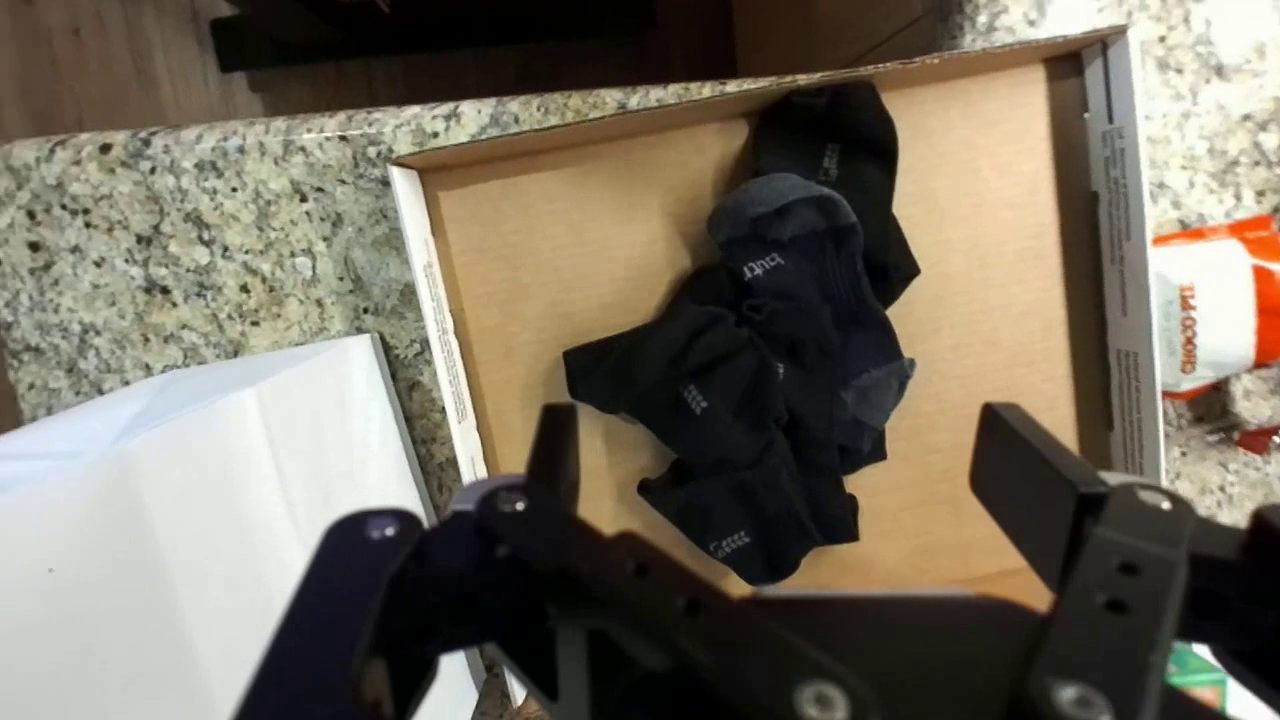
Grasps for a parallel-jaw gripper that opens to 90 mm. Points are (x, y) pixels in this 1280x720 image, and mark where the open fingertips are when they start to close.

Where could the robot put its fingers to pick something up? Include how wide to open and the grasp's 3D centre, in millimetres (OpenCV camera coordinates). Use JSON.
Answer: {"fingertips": [[777, 227], [782, 166]], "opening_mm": 32, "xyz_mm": [73, -88, 394]}

